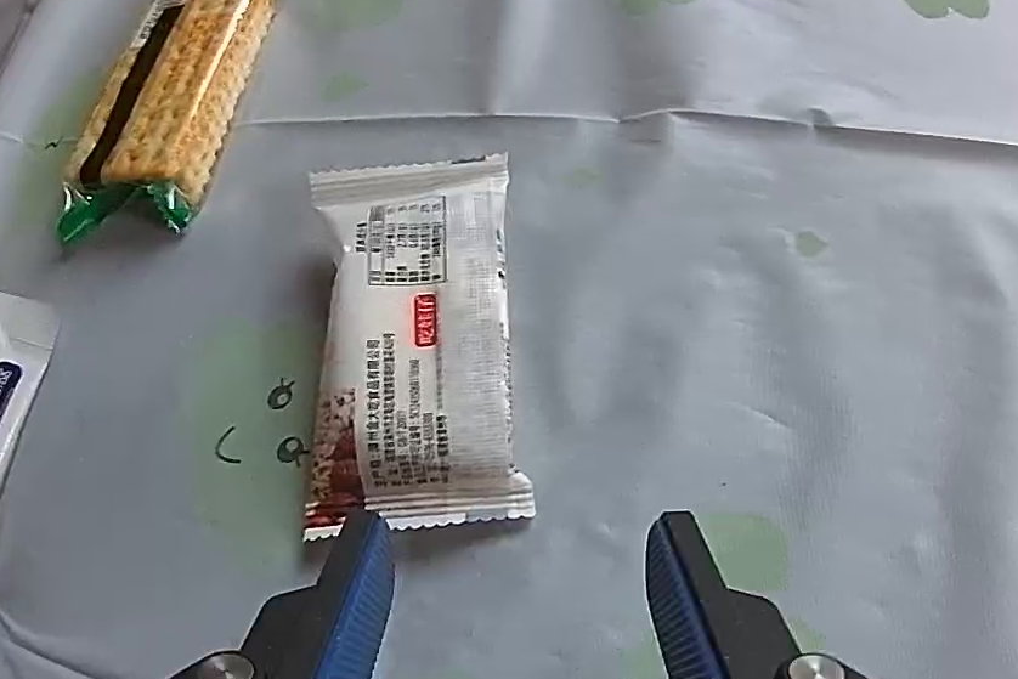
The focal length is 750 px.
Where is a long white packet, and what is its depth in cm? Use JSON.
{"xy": [416, 417], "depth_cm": 15.9}
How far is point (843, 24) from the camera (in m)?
0.19
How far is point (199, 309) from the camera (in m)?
0.19
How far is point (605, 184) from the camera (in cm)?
18.5
